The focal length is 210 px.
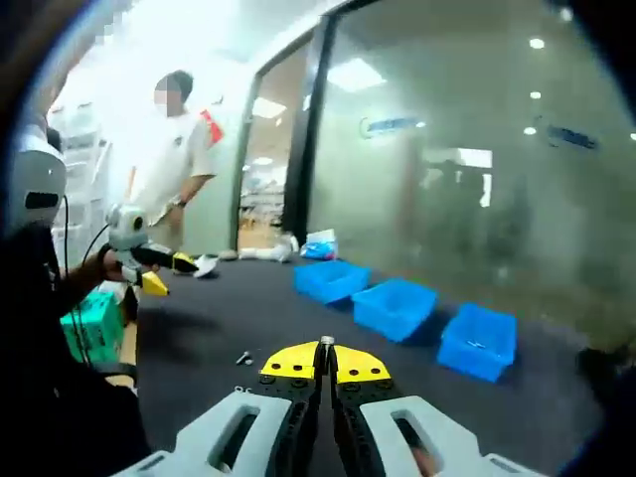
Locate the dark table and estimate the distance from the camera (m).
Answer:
(229, 318), 0.329 m

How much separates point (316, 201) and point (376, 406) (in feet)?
3.06

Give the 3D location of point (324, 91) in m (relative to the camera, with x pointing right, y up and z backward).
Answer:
(-0.020, 0.774, -0.858)

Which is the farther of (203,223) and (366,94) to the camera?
(203,223)

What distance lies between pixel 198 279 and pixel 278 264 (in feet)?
0.93

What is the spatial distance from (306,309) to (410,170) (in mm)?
519

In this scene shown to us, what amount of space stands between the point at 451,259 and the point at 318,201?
617 mm

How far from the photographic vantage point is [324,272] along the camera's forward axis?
0.56m

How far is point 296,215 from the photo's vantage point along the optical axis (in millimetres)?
979

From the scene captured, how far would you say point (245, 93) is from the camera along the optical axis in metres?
1.45

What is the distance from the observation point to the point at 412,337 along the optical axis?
32.8 centimetres

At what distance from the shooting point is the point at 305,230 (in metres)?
1.02

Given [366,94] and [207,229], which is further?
[207,229]

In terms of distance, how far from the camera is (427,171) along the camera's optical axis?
0.57m

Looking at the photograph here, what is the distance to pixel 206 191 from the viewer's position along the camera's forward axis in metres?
1.49

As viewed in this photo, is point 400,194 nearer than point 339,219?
Yes

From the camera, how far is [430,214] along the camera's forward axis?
576mm

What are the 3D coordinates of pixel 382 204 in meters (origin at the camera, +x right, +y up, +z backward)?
(0.185, 0.140, -0.699)

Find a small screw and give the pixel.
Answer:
(325, 341)
